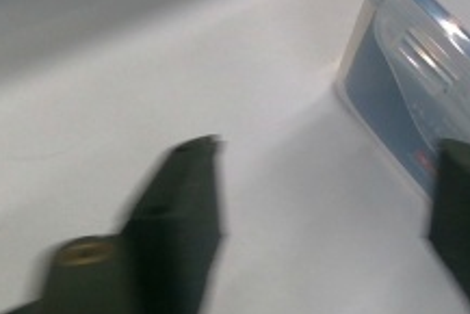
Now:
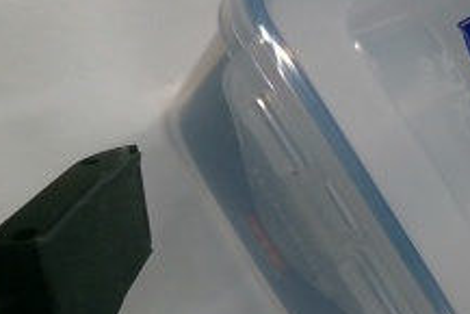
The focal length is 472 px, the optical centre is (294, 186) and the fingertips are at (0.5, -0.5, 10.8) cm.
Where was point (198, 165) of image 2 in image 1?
[365, 122]
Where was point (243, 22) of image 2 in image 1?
out of view
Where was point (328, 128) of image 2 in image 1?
[468, 44]
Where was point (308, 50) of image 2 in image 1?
out of view
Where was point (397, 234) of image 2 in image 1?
out of view
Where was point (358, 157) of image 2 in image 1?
out of view
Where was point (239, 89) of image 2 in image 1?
[388, 33]
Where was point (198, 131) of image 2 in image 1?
[363, 92]
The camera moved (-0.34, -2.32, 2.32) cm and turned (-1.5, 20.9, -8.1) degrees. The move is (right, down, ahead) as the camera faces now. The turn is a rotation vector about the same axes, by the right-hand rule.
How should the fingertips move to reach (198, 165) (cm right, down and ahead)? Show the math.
Same point in image 1: (365, 122)
Lens distortion: small
Without the rotation = (365, 122) rotated by (1.5, -20.9, 8.1) degrees = (201, 107)
Disparity in y = 107 - 165 = -58 px
Pixels from centre = 107 - 186 = -79 px
Depth = (focal length × move down - pixels from centre × move ahead) / disparity = (472 × (-2.32) - (-79) × 2.32) / (-58) = (-1095.04 - (-183.28)) / (-58) = -911.76 / (-58) = 15.7 cm
Right of the camera = (x - centre x) × depth / focal length = (198 - 294) × 15.7 / 472 = -3.2 cm
Down from the camera = (y - centre y) × depth / focal length = (165 - 186) × 15.7 / 472 = -0.7 cm
From the fingertips = (right, down, depth) - fingertips = (-3.2, -0.7, 15.7) - (0.5, -0.5, 10.8) = (-3.7, -0.2, 4.9) cm
Between the fingers? no
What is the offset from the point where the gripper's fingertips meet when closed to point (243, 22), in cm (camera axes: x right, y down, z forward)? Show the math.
Same point in image 1: out of view, so can't triangulate
Estimated depth ≈ 10.7 cm
Right of the camera = (x - centre x) × depth / focal length = (243 - 294) × 10.7 / 472 = -1.2 cm
Down from the camera = (y - centre y) × depth / focal length = (22 - 186) × 10.7 / 472 = -3.7 cm
From the fingertips = (right, down, depth) - fingertips = (-1.2, -3.7, 10.7) - (0.5, -0.5, 10.8) = (-1.7, -3.2, -0.1) cm
Between the fingers? no
